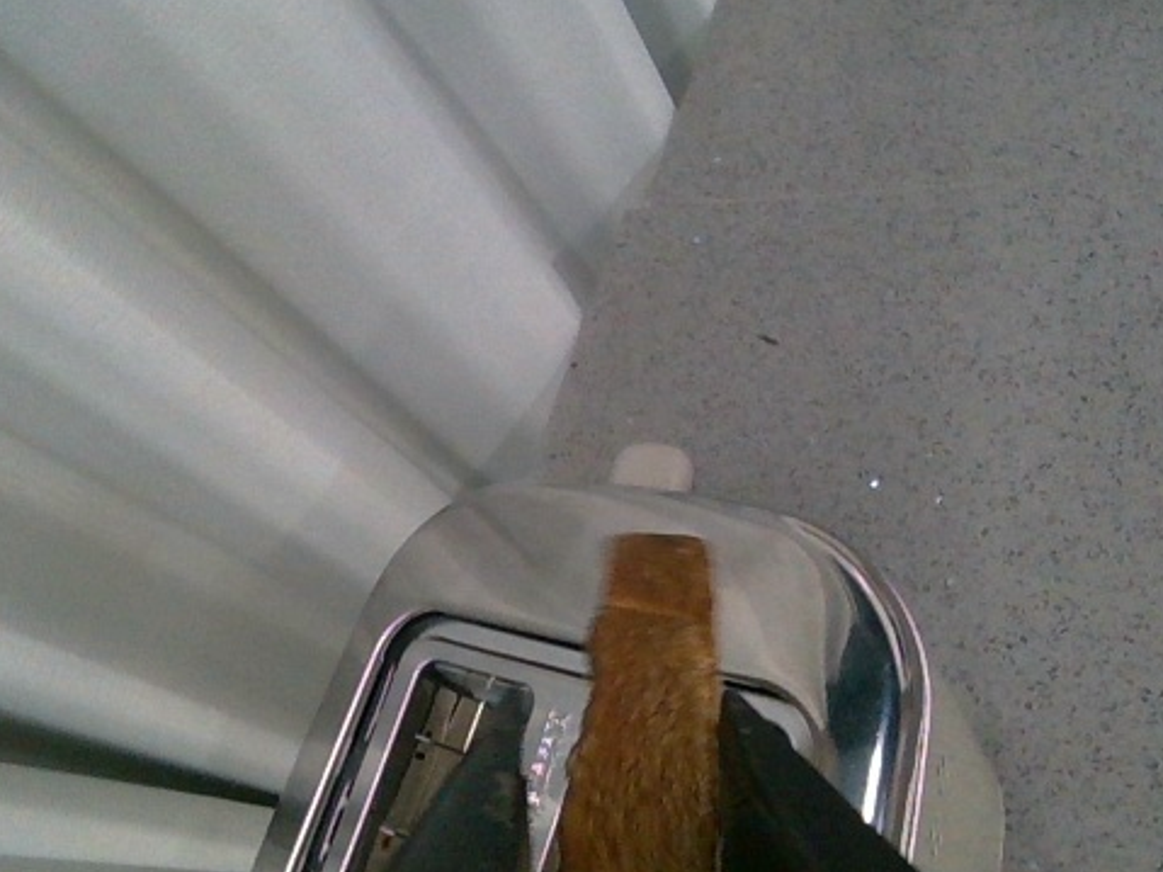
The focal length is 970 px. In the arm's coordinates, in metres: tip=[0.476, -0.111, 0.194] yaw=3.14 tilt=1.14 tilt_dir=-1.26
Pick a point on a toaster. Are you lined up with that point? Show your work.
Toaster: at (846, 659)
Where the gripper would land if lowered straight down: (594, 714)
Error right in the image ≈ 0.001 m
Error up in the image ≈ 0.039 m
Image right, in the arm's axes = (cos(yaw), sin(yaw)) = (cos(3.14), sin(3.14)) = (-1.000, 0.002)
Image up, in the arm's axes = (-sin(yaw), cos(yaw)) = (-0.002, -1.000)
Move = error right × image right + error up × image up = 0.001 × (-1.000, 0.002) + 0.039 × (-0.002, -1.000) = (-0.001, -0.039) m
New position = tip + move = (0.476, -0.111) + (-0.001, -0.039) = (0.475, -0.150) m
Length of the move = √((-0.001)² + (-0.039)²) = 0.039 m
Lined up (within 0.02 m)? 0.039 ≥ 0.02, so no
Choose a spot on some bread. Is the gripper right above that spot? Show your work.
Bread: at (637, 805)
Where the gripper would land if lowered straight down: (594, 714)
Error right in the image ≈ 0.006 m
Error up in the image ≈ -0.011 m
Image right, in the arm's axes = (cos(yaw), sin(yaw)) = (cos(3.14), sin(3.14)) = (-1.000, 0.002)
Image up, in the arm's axes = (-sin(yaw), cos(yaw)) = (-0.002, -1.000)
Move = error right × image right + error up × image up = 0.006 × (-1.000, 0.002) + (-0.011) × (-0.002, -1.000) = (-0.006, 0.011) m
New position = tip + move = (0.476, -0.111) + (-0.006, 0.011) = (0.470, -0.100) m
Length of the move = √((-0.006)² + 0.011²) = 0.013 m
Lined up (within 0.02 m)? 0.013 < 0.02, so yes
